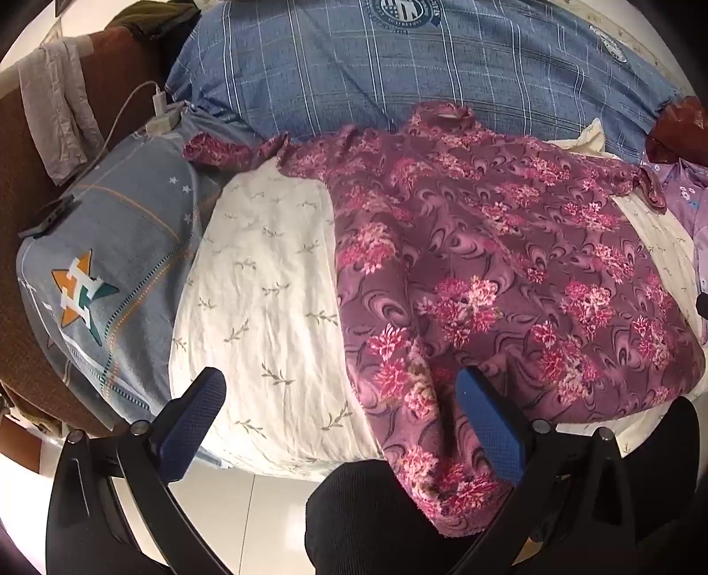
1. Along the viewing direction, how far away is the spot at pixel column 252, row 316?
0.218m
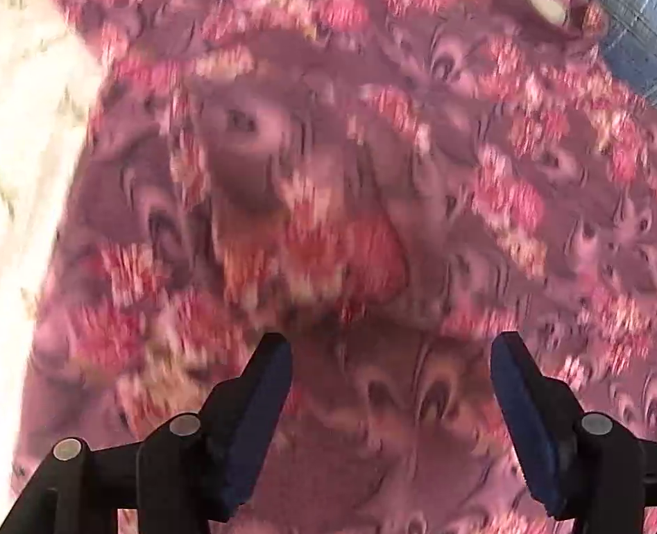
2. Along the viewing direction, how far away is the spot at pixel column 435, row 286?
0.152m
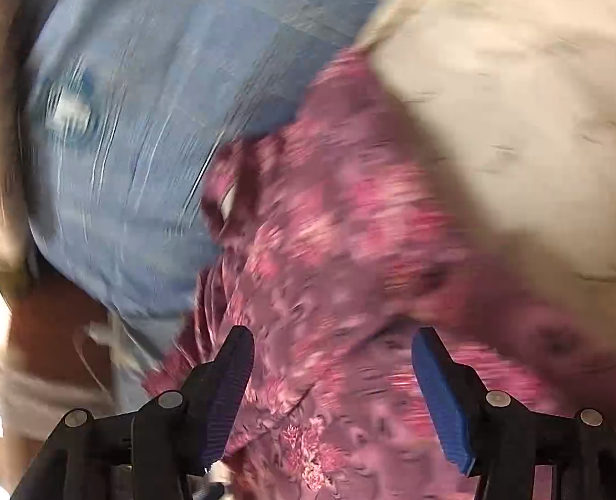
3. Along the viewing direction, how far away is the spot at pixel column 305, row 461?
0.197m
